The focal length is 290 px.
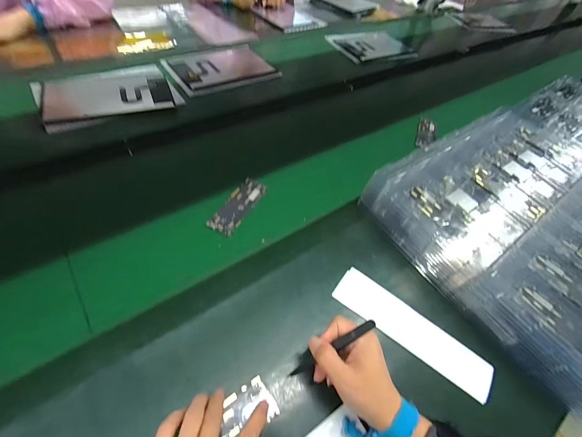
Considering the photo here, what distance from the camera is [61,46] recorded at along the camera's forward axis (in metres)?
0.869

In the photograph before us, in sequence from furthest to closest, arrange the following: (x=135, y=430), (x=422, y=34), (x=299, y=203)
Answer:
(x=422, y=34) → (x=299, y=203) → (x=135, y=430)

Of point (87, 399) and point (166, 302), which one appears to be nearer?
point (87, 399)

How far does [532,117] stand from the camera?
0.779 m

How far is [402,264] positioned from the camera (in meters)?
0.452

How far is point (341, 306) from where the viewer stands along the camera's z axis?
396 millimetres

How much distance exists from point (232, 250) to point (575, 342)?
1.479 ft

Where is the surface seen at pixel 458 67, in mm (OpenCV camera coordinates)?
(1120, -1003, 1930)

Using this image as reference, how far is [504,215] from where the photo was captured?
45.0 cm

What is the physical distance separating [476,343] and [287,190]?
36.7 centimetres

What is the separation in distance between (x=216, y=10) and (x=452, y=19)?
105.5 centimetres

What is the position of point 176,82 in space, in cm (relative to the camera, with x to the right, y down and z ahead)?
(-27.7, -32.8, 69.9)

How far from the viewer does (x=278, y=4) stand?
1.170 meters

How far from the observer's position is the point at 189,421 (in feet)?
0.857

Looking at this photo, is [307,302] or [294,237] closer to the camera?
[307,302]

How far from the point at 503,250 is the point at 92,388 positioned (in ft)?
1.733

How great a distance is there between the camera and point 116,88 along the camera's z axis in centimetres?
65.4

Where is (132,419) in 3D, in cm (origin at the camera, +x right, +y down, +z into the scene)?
(-16.3, 20.7, 29.7)

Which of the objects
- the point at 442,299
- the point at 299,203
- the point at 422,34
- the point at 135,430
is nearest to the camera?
the point at 135,430

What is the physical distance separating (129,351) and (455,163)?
22.52 inches

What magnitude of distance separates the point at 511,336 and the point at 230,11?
4.451 ft

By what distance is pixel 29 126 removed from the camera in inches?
20.99

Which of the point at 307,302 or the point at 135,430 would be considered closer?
the point at 135,430
